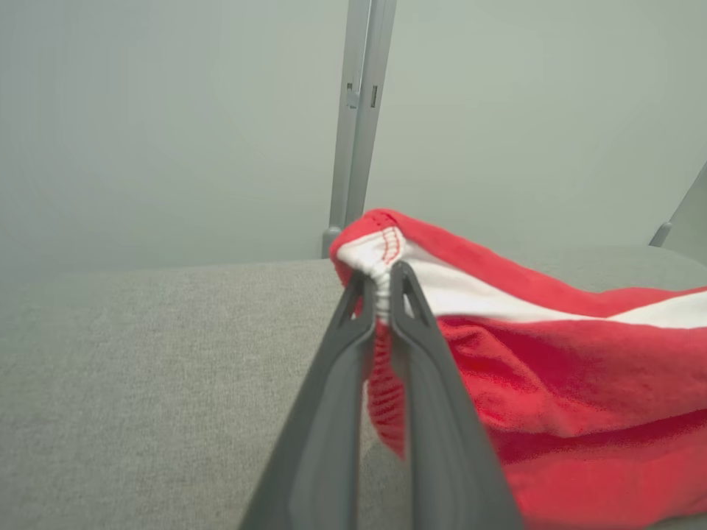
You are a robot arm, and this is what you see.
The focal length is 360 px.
more distant: the spot at [3, 392] or the spot at [34, 203]: the spot at [34, 203]
estimated depth of the spot at [319, 166]: 632 millimeters
depth reading for the spot at [102, 235]: 601 millimeters
the spot at [328, 206] depth estimate: 680 millimeters
Euclidean distance the spot at [34, 203] to the spot at [244, 218]: 305 millimeters
